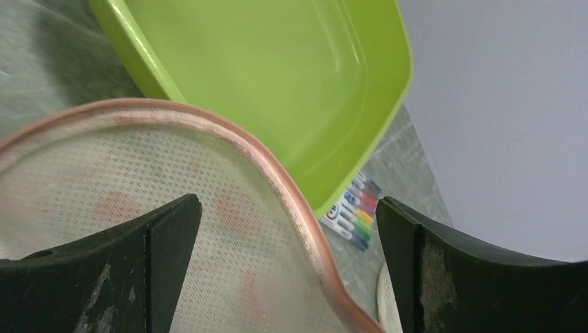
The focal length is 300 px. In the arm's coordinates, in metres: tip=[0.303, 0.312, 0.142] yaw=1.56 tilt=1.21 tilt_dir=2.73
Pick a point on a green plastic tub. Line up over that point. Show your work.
Green plastic tub: at (295, 66)
Spot straight below the gripper: (271, 203)
Error right in the image ≈ 0.131 m
Error up in the image ≈ 0.168 m
Image right, in the arm's axes = (cos(yaw), sin(yaw)) = (cos(1.56), sin(1.56)) = (0.011, 1.000)
Image up, in the arm's axes = (-sin(yaw), cos(yaw)) = (-1.000, 0.011)
Move = error right × image right + error up × image up = 0.131 × (0.011, 1.000) + 0.168 × (-1.000, 0.011) = (-0.167, 0.133) m
New position = tip + move = (0.303, 0.312) + (-0.167, 0.133) = (0.136, 0.445) m
Distance to move = √((-0.167)² + 0.133²) = 0.213 m
Lined up to begin with (within 0.02 m)? 0.213 ≥ 0.02, so no
